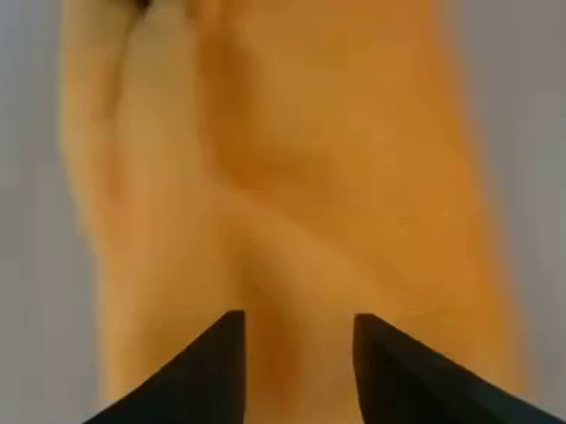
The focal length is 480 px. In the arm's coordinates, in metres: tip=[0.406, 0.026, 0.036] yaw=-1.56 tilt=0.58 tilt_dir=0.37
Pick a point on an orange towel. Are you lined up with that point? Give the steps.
Orange towel: at (273, 167)
Spot straight below the gripper: (312, 349)
Gap right in the picture: about -0.011 m
Gap up in the picture: about 0.058 m
Picture right, in the arm's axes = (cos(yaw), sin(yaw)) = (cos(-1.56), sin(-1.56)) = (0.011, -1.000)
Picture up, in the arm's axes = (-sin(yaw), cos(yaw)) = (1.000, 0.011)
Move = gap right * picture right + gap up * picture up = -0.011 * (0.011, -1.000) + 0.058 * (1.000, 0.011) = (0.058, 0.012) m
Goal = tip + move = (0.406, 0.026) + (0.058, 0.012) = (0.464, 0.038) m
Distance to move = sqrt(0.058^2 + 0.012^2) = 0.059 m
Lined up (within 0.02 m)? 0.059 >= 0.02, so no
